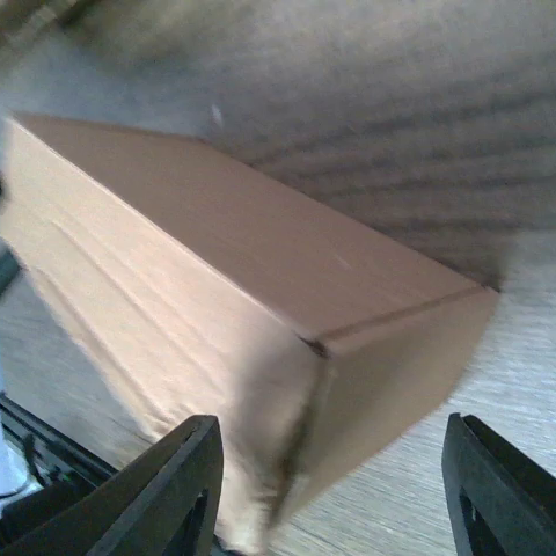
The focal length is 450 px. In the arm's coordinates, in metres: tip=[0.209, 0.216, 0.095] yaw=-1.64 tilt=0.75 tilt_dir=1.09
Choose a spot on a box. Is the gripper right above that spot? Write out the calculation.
Box: pixel (218, 294)
Going straight down, the gripper lands at: (358, 426)
Gap right in the image ~ -0.028 m
Gap up in the image ~ 0.029 m
Image right, in the arm's axes = (cos(yaw), sin(yaw)) = (cos(-1.64), sin(-1.64)) = (-0.069, -0.998)
Image up, in the arm's axes = (-sin(yaw), cos(yaw)) = (0.998, -0.069)
Move = gap right * image right + gap up * image up = -0.028 * (-0.069, -0.998) + 0.029 * (0.998, -0.069) = (0.031, 0.026) m
Target = tip + move = (0.209, 0.216) + (0.031, 0.026) = (0.240, 0.242) m
Length of the move = sqrt(0.031**2 + 0.026**2) = 0.040 m
Lined up (within 0.02 m)? 0.040 >= 0.02, so no
